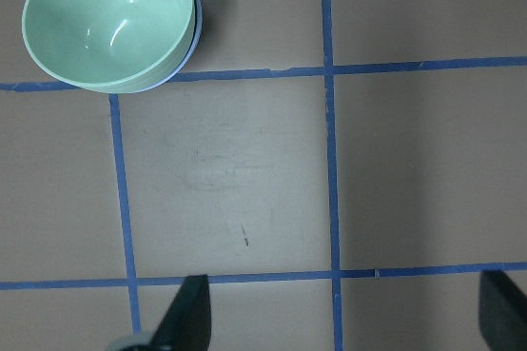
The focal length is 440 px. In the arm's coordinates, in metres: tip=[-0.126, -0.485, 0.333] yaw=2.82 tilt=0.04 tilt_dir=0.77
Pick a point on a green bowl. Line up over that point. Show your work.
Green bowl: at (108, 18)
Spot straight below the gripper: (323, 134)
Error right in the picture ≈ -0.224 m
Error up in the picture ≈ 0.126 m
Picture right, in the arm's axes = (cos(yaw), sin(yaw)) = (cos(2.82), sin(2.82)) = (-0.949, 0.316)
Picture up, in the arm's axes = (-sin(yaw), cos(yaw)) = (-0.316, -0.949)
Move = error right × picture right + error up × picture up = -0.224 × (-0.949, 0.316) + 0.126 × (-0.316, -0.949) = (0.173, -0.190) m
New position = tip + move = (-0.126, -0.485) + (0.173, -0.190) = (0.047, -0.675) m
Length of the move = √(0.173² + (-0.190)²) = 0.257 m
Lined up already (within 0.02 m)? 0.257 ≥ 0.02, so no
